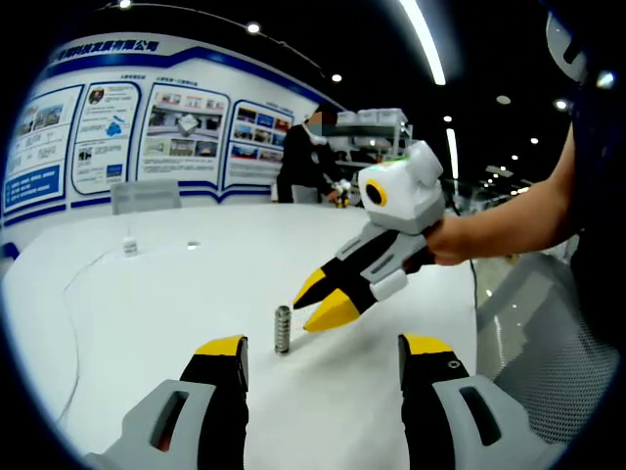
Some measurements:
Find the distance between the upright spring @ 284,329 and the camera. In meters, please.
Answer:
0.19
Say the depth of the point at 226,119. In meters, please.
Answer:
1.92
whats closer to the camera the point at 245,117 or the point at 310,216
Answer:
point at 310,216
